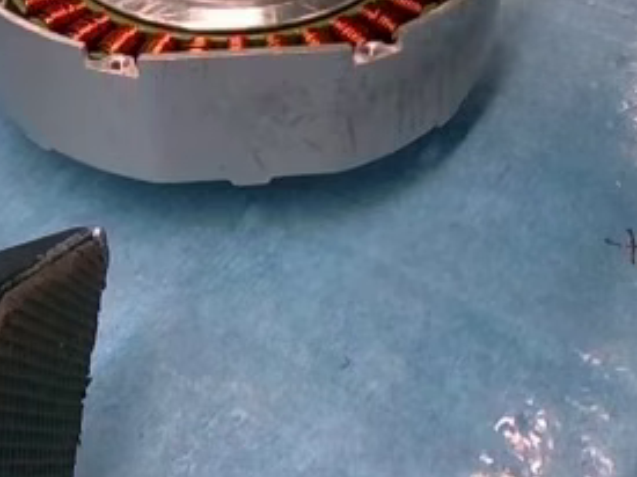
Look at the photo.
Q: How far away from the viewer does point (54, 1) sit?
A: About 13.8cm.
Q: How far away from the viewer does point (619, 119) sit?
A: About 16.9cm.
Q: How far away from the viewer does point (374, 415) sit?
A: About 13.1cm.
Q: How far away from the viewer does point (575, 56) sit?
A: About 17.9cm.
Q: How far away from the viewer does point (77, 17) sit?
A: About 13.6cm.
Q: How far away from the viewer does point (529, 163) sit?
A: About 16.0cm.
